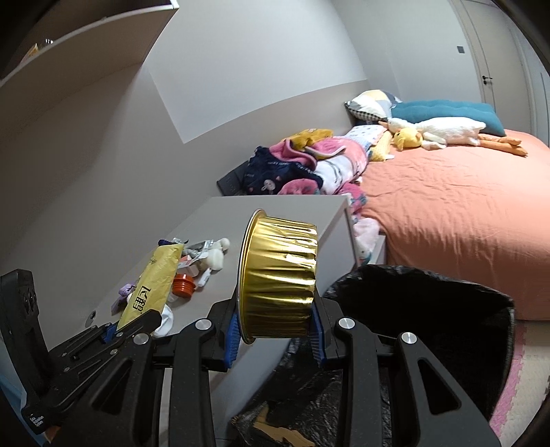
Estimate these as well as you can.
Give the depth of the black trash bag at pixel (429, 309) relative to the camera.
28.6 centimeters
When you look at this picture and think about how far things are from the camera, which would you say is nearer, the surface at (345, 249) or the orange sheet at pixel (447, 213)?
the surface at (345, 249)
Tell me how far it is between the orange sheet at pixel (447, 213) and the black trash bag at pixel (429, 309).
53.0 centimeters
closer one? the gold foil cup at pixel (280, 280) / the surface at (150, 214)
the gold foil cup at pixel (280, 280)
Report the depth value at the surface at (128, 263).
52.7 centimeters
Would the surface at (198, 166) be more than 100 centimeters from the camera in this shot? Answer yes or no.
no
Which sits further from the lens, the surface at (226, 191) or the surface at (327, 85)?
the surface at (327, 85)
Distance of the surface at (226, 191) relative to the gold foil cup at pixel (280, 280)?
71.7 centimeters
